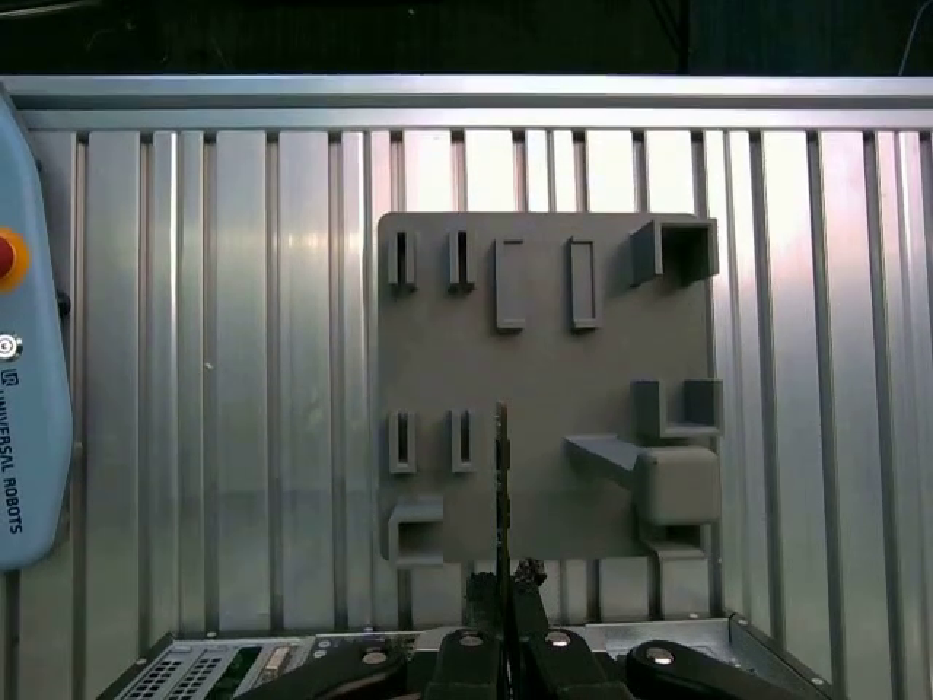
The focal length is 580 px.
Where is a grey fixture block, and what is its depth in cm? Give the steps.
Location: (697, 419)
Opposite edges: (633, 409), (720, 409)
Apparent size = 720 − 633 = 87 px
Physical size ≈ 5.0 cm
Distance from the camera = focal length × physical size / apparent size = 580 × 5.0 / 87 = 33.3 cm
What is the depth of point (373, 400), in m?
0.360
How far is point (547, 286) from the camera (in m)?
0.362
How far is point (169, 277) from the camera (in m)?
0.357
